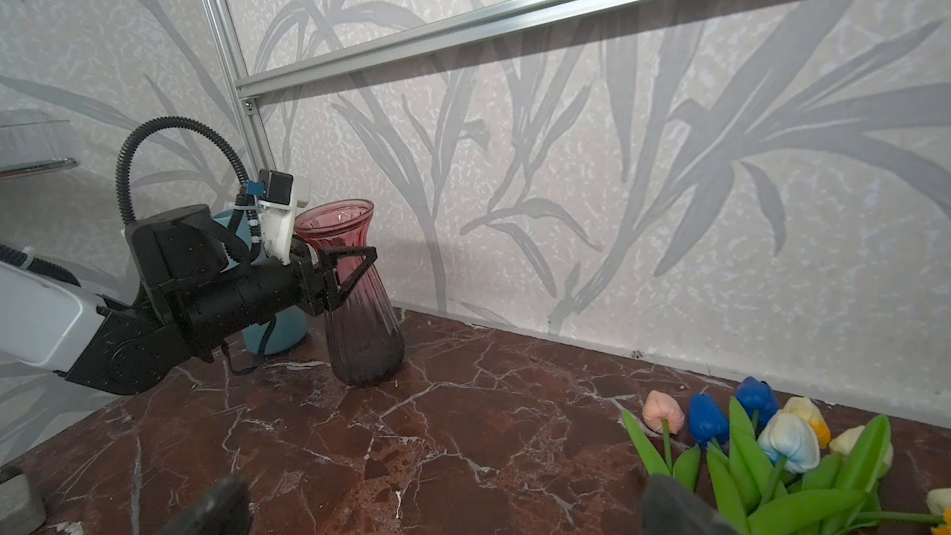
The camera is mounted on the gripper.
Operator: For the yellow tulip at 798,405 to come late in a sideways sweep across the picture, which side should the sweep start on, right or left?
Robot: Left.
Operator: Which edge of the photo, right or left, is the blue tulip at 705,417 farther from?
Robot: Left.
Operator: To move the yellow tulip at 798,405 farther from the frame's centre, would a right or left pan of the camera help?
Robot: Left.
